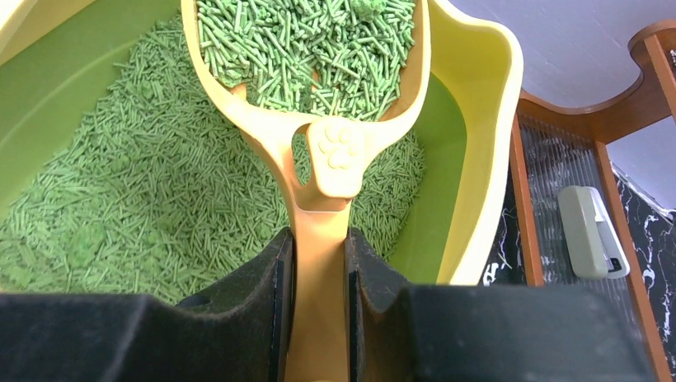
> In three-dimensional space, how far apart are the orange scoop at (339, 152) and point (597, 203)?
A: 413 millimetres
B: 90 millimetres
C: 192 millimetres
A
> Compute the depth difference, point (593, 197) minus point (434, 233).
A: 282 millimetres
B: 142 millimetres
B
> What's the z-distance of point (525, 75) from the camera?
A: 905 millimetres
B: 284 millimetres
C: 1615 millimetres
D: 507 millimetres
D
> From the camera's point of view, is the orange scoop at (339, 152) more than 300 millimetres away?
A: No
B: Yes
A
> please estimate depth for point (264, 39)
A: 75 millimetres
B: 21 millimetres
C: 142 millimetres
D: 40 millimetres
C
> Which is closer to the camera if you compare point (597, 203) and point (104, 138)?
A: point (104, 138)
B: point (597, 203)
A
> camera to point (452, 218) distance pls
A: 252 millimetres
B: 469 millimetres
A
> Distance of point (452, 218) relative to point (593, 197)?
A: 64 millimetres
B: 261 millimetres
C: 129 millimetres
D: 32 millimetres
B
